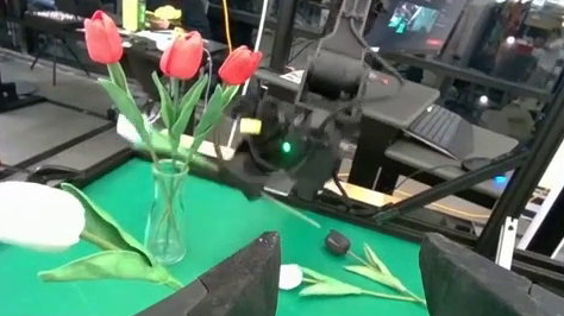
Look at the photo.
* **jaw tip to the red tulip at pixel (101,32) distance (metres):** 0.360
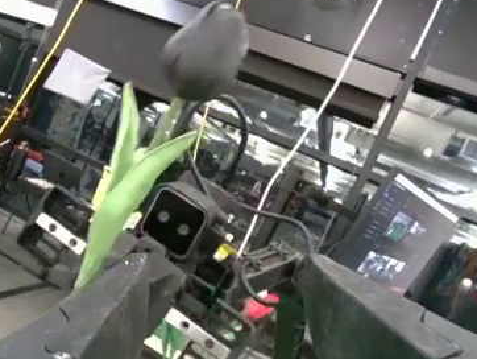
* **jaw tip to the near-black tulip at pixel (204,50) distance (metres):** 0.112
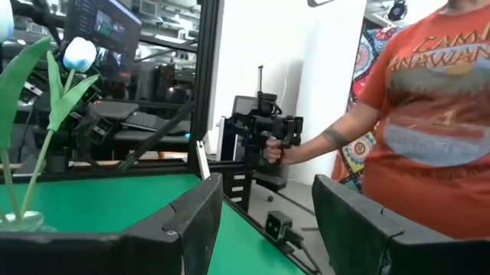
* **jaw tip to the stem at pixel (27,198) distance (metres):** 0.308
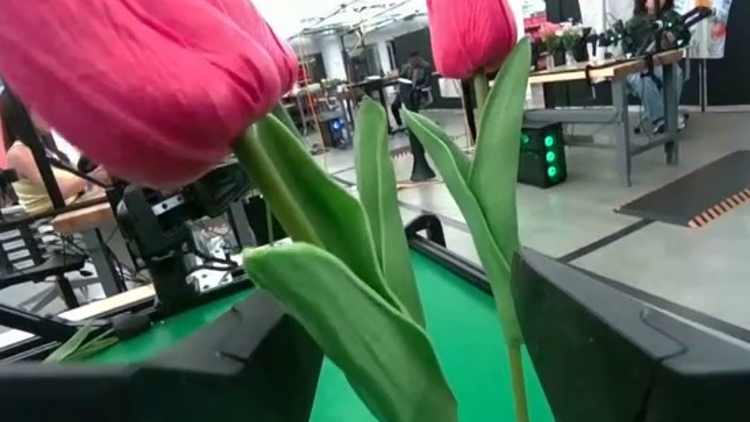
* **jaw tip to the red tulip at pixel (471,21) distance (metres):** 0.096
